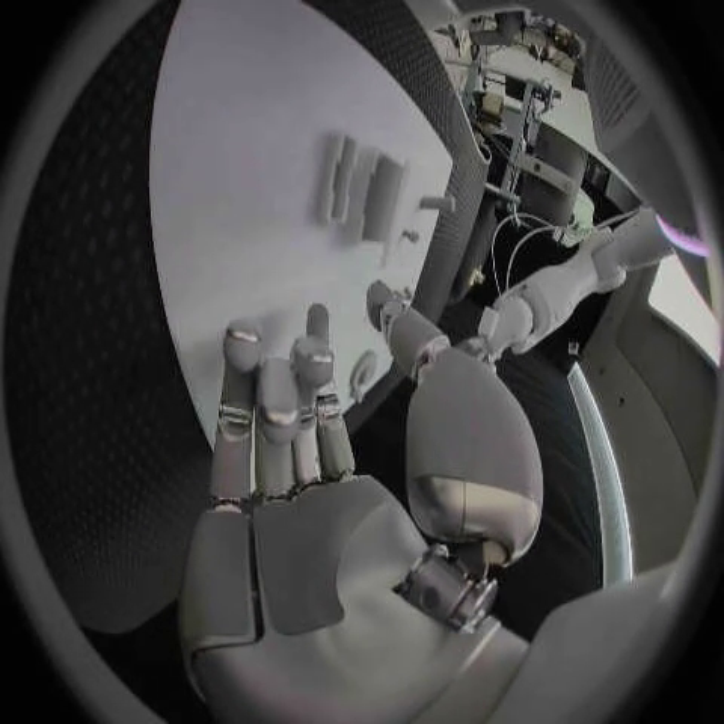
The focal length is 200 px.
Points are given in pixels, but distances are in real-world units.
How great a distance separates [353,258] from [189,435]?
0.208m

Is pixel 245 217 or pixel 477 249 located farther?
pixel 477 249

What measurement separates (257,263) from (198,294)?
0.042 meters

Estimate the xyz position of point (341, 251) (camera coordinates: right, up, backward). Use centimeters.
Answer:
(-1.4, 8.3, -17.9)

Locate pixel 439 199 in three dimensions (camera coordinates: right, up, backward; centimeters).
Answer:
(10.7, 16.7, -21.7)

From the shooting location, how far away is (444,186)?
0.279m

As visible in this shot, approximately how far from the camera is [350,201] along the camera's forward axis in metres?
0.156

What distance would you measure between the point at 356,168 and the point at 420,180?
0.124 metres

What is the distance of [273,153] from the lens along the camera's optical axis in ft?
0.296

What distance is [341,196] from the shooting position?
0.135 meters

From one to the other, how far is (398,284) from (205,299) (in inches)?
10.64

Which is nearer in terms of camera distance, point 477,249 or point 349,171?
point 349,171

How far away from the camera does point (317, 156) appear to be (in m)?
0.111

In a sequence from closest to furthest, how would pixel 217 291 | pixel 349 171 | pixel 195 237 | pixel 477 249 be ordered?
pixel 195 237
pixel 217 291
pixel 349 171
pixel 477 249

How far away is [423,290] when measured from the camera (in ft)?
1.416

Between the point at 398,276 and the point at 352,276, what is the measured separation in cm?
11.6

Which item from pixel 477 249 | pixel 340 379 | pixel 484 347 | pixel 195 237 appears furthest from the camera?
pixel 477 249

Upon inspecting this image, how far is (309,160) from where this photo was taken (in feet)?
0.360

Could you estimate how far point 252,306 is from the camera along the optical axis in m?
0.132

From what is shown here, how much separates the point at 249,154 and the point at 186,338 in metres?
0.096

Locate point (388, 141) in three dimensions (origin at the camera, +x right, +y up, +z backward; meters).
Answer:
(0.030, 0.168, -0.148)

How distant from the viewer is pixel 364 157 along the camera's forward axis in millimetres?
140
